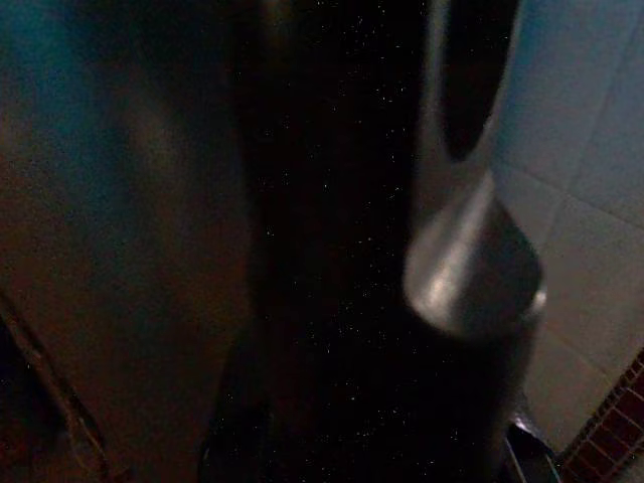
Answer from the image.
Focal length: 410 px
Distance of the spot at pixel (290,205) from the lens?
Somewhere near 6.8 cm.
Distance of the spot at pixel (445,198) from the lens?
Somewhere near 6.0 cm.
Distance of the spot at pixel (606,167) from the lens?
Somewhere near 48.8 cm.
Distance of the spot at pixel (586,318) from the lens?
Somewhere near 57.9 cm.
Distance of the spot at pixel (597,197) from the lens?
Somewhere near 50.9 cm.
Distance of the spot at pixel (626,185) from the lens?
Somewhere near 47.6 cm.
